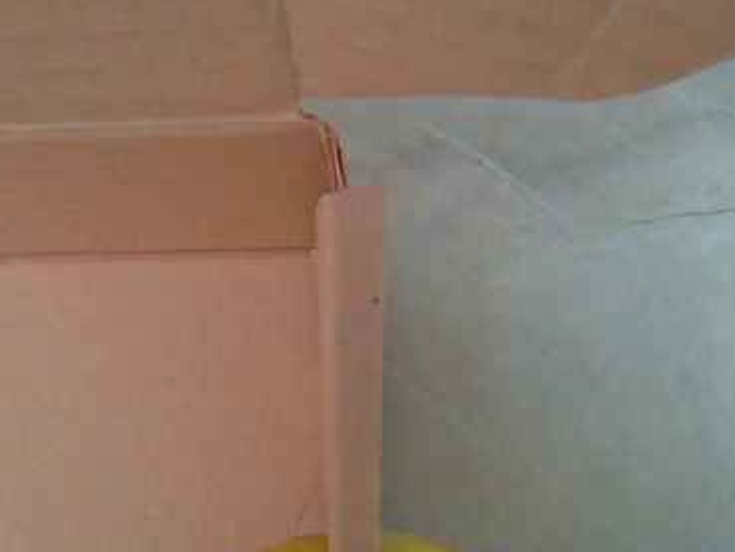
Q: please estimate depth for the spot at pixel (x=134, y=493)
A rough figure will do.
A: 0.11 m.
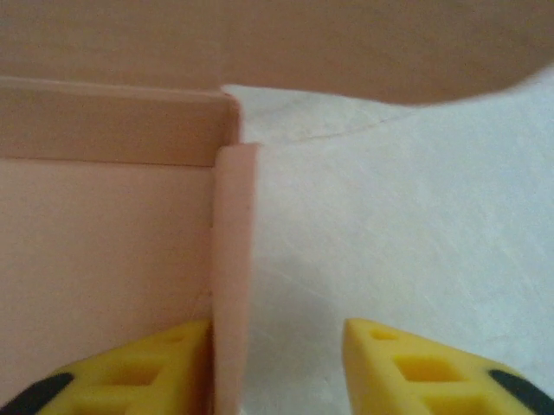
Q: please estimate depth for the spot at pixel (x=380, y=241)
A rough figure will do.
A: 0.11 m.
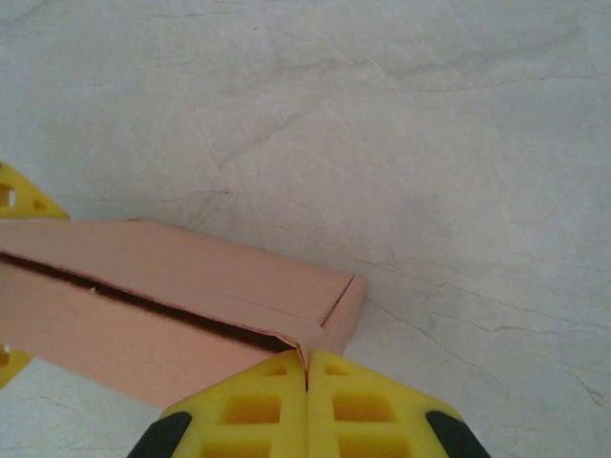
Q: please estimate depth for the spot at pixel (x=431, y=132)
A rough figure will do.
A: 0.20 m.
